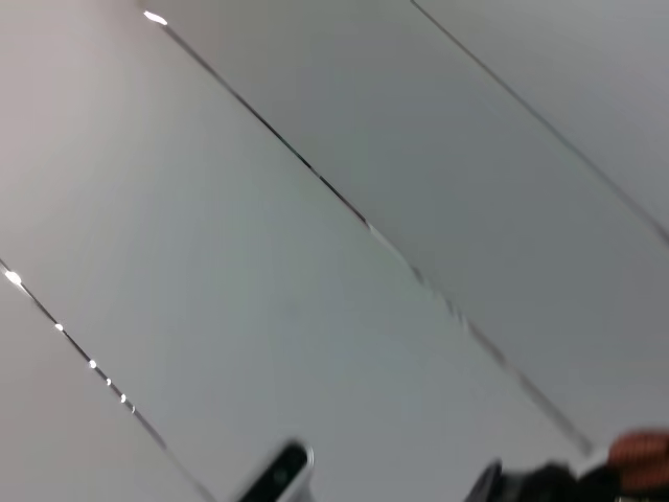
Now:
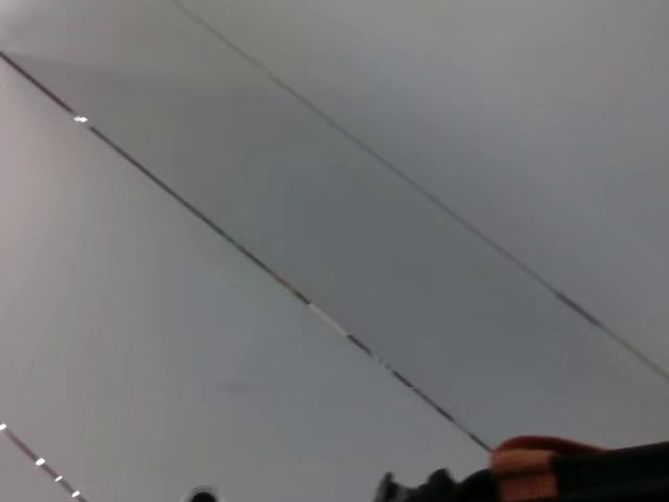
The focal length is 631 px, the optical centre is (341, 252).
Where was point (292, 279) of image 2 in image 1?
[352, 202]
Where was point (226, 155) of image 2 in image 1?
[296, 58]
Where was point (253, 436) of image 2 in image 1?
[299, 357]
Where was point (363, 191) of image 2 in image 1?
[445, 104]
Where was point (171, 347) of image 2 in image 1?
[224, 259]
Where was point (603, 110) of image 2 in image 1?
out of view
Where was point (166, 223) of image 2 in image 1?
[227, 131]
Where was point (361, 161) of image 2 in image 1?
[447, 67]
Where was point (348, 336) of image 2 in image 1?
[406, 267]
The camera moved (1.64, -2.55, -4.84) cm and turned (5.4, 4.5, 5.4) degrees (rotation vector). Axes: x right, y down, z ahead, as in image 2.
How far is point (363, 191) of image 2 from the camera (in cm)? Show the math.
In image 1: (445, 104)
Lens distortion: small
Corrected for the turn = (445, 104) rotated by (-5.4, -4.5, -5.4) degrees = (382, 160)
Disparity in y = 160 - 191 = -31 px
Pixels from centre = 160 - 252 = -92 px
Depth = (focal length * move down - pixels from centre * move ahead) / disparity = (631 * (-2.55) - (-92) * (-4.84)) / (-31) = (-1609.05 - 445.28) / (-31) = -2054.33 / (-31) = 66.3 cm
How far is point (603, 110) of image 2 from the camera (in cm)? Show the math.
In image 1: out of view, so can't triangulate
Depth by eye ≈ 42.5 cm
